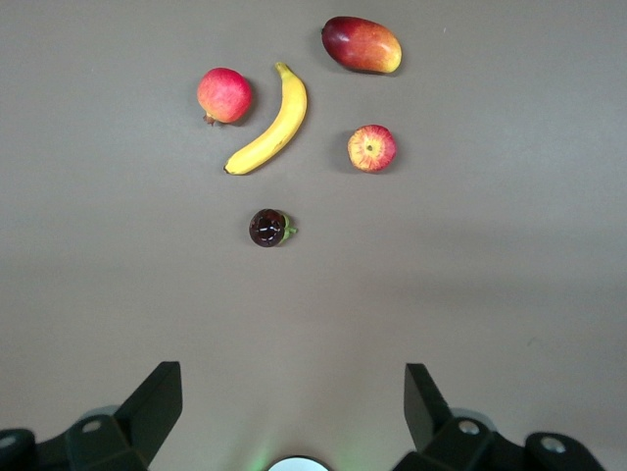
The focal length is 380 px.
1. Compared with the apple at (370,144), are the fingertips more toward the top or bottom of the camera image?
bottom
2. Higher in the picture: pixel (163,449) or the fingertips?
the fingertips
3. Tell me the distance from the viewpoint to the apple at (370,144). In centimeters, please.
55.1
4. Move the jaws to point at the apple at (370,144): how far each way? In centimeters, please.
right 8.8; up 16.5
